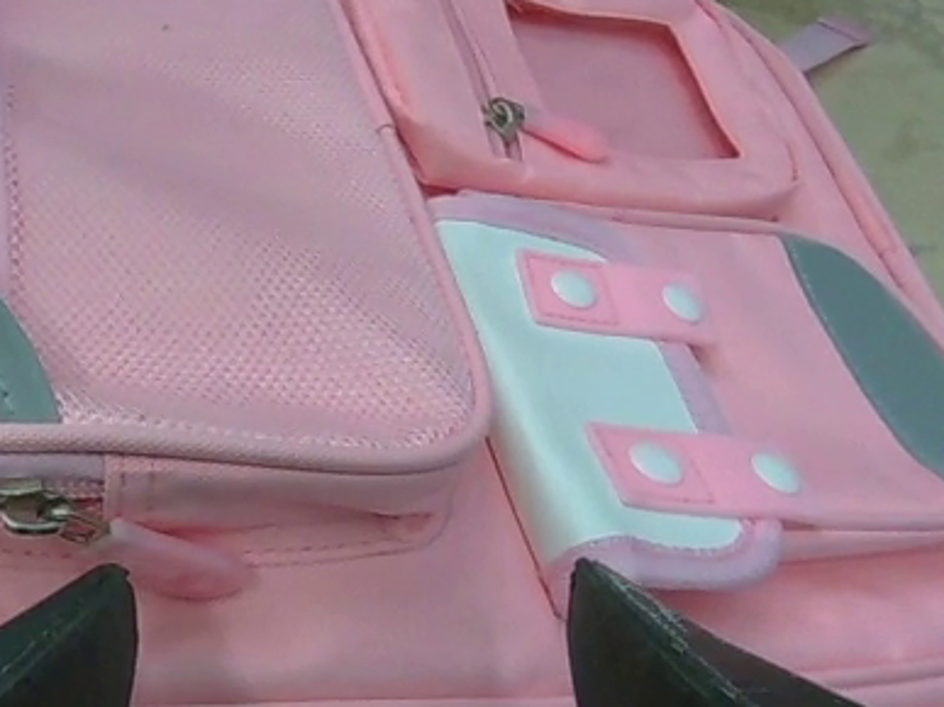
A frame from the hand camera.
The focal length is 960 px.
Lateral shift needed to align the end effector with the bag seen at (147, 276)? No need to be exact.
Left by 4cm
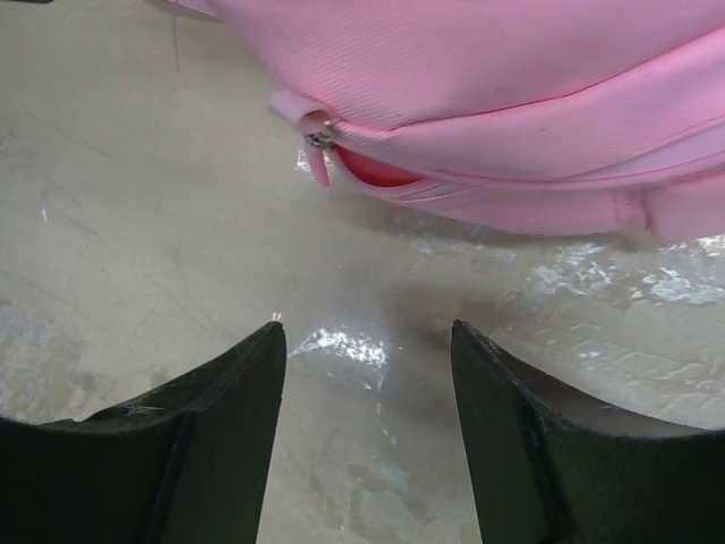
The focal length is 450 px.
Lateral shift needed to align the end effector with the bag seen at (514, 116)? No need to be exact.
Right by 3cm
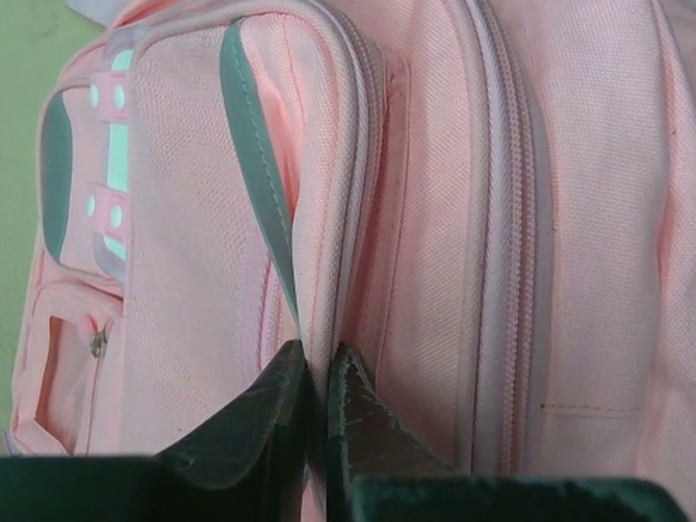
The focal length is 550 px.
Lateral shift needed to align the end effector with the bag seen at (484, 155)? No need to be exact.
Right by 4cm
